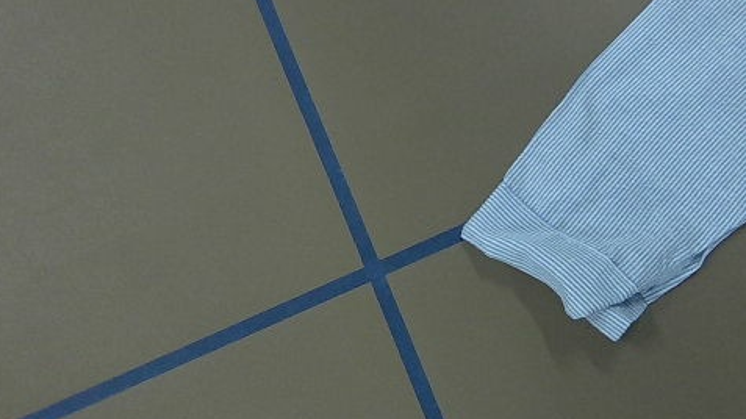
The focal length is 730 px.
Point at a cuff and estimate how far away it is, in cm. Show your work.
Position in the image: (595, 290)
Edge pixels: (481, 208), (634, 320)
Size in the image = sqrt((634 - 481)^2 + (320 - 208)^2) = 190 px
True size: about 11.2 cm
Depth = focal length * true size / size in the image = 730 * 11.2 / 190 = 43.0 cm
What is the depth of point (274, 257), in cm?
45.6
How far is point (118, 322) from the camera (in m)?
0.455
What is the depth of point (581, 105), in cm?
46.0
